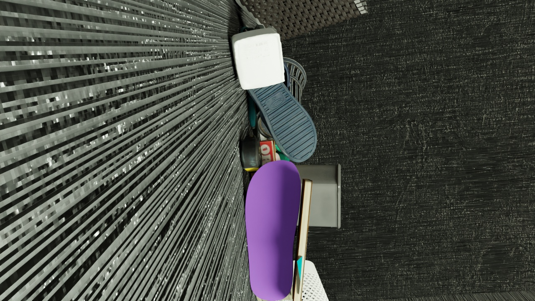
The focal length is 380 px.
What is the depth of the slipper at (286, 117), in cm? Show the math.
Opposite edges: (268, 86), (308, 158)
Physical size across the line of sight ~ 19.8 cm
Size in pixels = sqrt((308 - 268)**2 + (158 - 86)**2) = 82 px
Distance from the camera = focal length * physical size / size in pixels = 380 * 19.8 / 82 = 91.8 cm
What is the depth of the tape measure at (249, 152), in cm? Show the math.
Opposite edges: (248, 136), (252, 171)
Physical size across the line of sight ~ 7.3 cm
Size in pixels = sqrt((252 - 248)**2 + (171 - 136)**2) = 35 px
Distance from the camera = focal length * physical size / size in pixels = 380 * 7.3 / 35 = 79.3 cm
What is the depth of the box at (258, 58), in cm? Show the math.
Opposite edges: (254, 29), (264, 87)
Physical size across the line of sight ~ 12.5 cm
Size in pixels = sqrt((264 - 254)**2 + (87 - 29)**2) = 59 px
Distance from the camera = focal length * physical size / size in pixels = 380 * 12.5 / 59 = 80.5 cm
